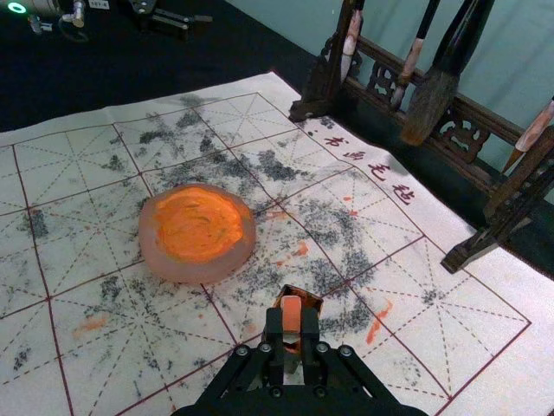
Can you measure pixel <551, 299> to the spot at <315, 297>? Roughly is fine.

About 202 millimeters

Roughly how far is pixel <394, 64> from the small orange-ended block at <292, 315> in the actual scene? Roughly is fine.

About 278 millimeters

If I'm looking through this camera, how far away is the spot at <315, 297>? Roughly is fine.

About 216 millimeters

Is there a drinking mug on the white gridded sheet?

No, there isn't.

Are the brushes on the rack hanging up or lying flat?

The brushes are hanging from the rack.

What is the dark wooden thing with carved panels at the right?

A brush stand

